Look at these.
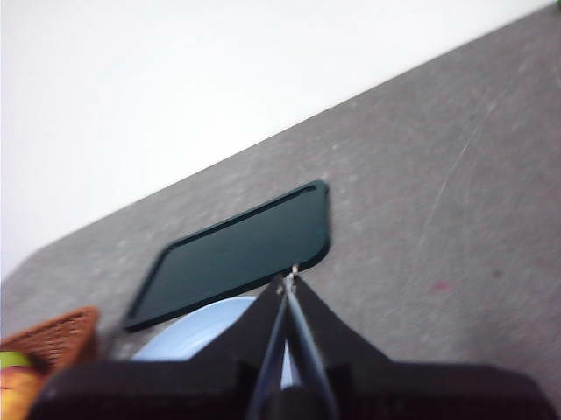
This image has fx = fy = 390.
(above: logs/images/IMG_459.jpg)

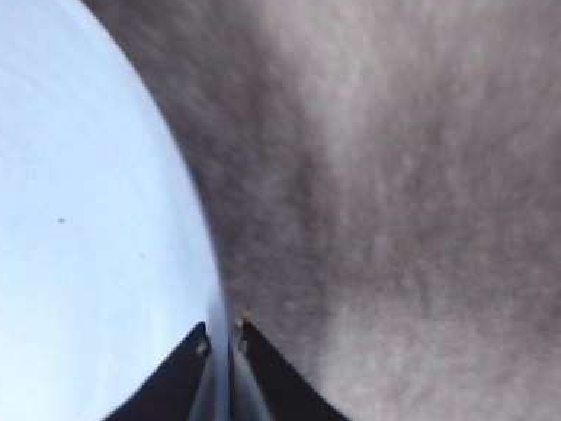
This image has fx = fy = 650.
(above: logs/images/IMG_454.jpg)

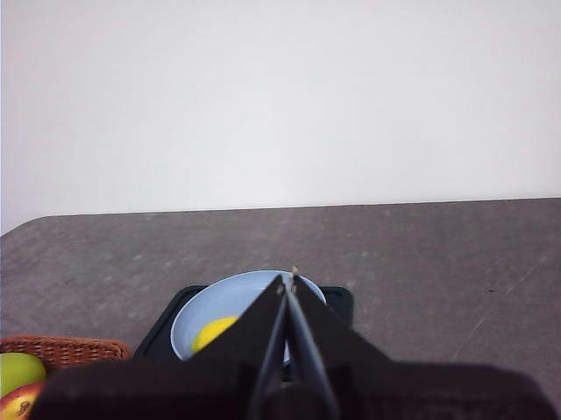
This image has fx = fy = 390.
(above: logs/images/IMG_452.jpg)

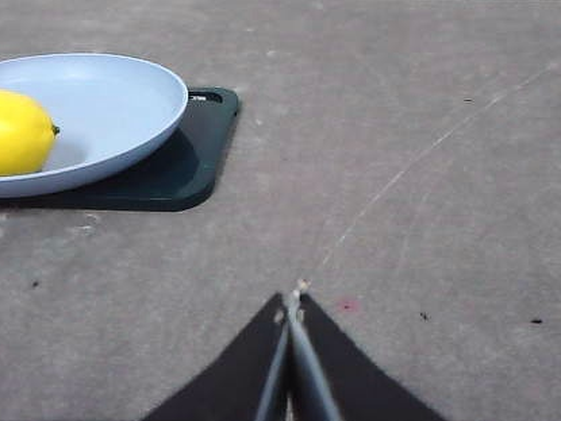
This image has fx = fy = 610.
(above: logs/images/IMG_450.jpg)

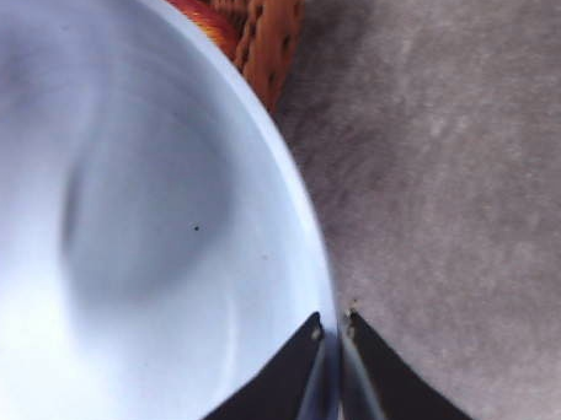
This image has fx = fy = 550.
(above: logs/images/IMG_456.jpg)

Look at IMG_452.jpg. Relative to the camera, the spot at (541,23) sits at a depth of 24.7 inches.
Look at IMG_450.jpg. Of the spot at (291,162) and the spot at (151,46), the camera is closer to the spot at (291,162).
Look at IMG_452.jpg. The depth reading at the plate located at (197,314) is 21.0 inches.
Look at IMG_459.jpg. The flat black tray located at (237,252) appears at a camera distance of 18.3 inches.
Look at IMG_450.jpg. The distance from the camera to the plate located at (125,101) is 18.1 inches.
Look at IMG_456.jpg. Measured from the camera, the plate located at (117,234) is 7.4 inches away.
